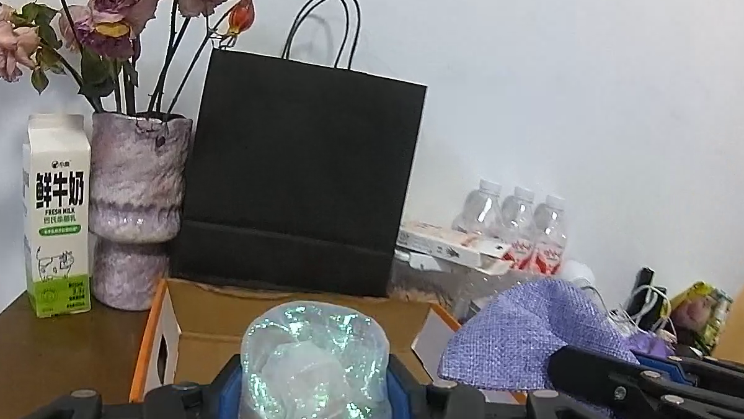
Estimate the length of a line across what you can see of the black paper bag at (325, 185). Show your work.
True span ≈ 25.7 cm
Endpoints: (187, 159), (404, 200)
Span in the image = √((404 - 187)² + (200 - 159)²) = 221 px
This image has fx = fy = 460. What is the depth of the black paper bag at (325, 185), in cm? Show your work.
Distance from the camera = focal length · true span / span in the image = 460 · 25.7 / 221 = 53.5 cm
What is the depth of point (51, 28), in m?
0.429
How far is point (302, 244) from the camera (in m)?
0.549
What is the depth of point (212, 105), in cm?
49.8
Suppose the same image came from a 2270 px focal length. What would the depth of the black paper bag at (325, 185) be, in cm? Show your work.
Distance from the camera = focal length · true span / span in the image = 2270 · 25.7 / 221 = 264.0 cm
